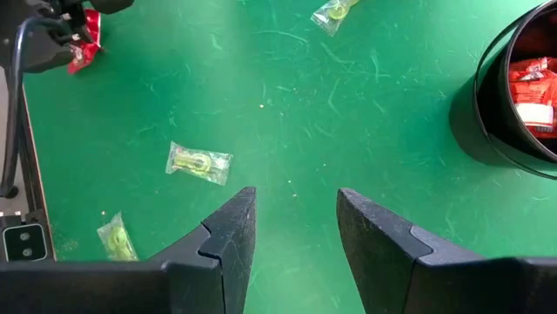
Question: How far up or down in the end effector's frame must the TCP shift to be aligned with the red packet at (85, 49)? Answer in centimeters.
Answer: Shift 5.6 centimeters up.

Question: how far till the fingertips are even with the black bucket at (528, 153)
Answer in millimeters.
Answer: 108 millimeters or so.

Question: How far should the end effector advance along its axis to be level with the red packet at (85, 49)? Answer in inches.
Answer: 11.3 inches along the approach axis.

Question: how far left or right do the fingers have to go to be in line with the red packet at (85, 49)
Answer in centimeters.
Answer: Close to 25.4 centimeters to the left.

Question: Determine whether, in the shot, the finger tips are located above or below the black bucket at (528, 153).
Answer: In the shot, the finger tips are below the black bucket at (528, 153).

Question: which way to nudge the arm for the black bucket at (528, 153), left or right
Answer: That's right.

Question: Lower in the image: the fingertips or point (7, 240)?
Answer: In the image, point (7, 240) appears lower than the fingertips.

